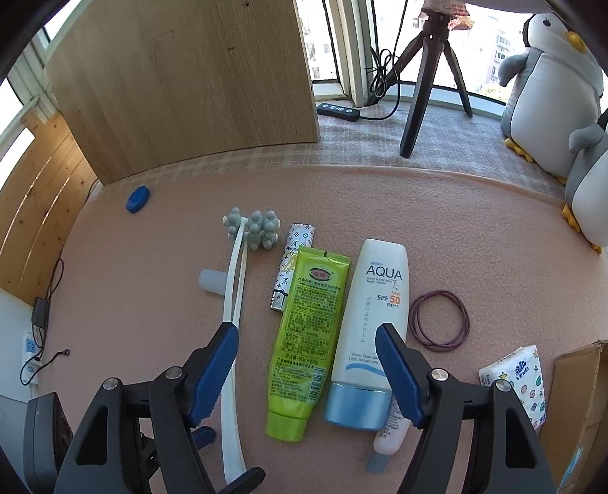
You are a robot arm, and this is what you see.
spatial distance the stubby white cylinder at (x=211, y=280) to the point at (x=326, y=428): 6.4 inches
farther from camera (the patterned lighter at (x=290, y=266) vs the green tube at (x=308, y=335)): The patterned lighter
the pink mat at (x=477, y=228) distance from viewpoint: 7.5 inches
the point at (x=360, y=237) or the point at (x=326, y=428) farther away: The point at (x=360, y=237)
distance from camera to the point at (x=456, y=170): 9.1 inches
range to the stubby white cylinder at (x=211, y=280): 8.2 inches
